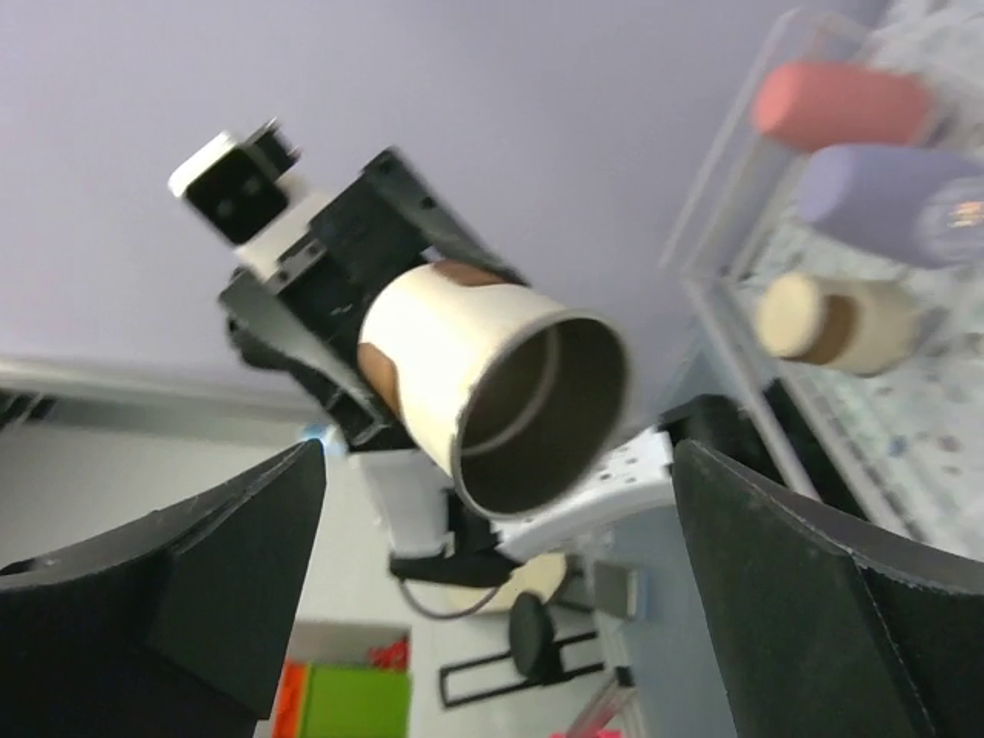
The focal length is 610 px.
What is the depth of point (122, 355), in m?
0.769
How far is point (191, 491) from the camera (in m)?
2.590
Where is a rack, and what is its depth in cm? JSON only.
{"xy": [900, 431], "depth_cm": 48.6}
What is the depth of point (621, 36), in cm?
58.7
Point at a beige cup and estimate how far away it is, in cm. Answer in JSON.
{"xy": [855, 326], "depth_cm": 42.8}
